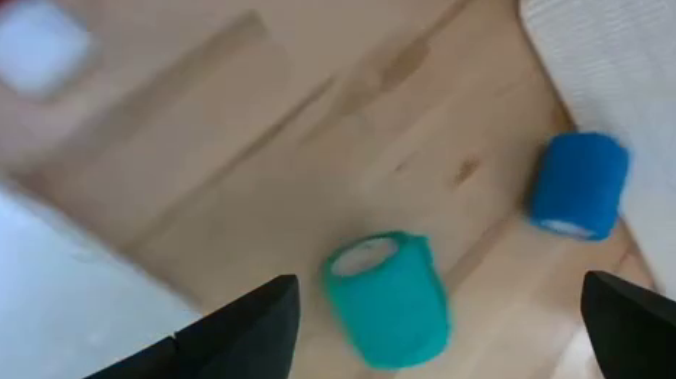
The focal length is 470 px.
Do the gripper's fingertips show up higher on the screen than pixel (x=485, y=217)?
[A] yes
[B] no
[B] no
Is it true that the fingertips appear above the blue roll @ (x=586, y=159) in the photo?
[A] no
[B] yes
[A] no
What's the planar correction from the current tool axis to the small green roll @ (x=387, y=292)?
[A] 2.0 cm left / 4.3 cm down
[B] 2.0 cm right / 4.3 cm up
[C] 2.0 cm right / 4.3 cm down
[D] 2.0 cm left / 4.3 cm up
[A] 2.0 cm left / 4.3 cm down
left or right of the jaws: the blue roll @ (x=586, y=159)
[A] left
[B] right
[B] right
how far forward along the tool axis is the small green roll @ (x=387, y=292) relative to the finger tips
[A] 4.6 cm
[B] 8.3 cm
[B] 8.3 cm
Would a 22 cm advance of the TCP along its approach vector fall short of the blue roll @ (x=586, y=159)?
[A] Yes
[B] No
[B] No
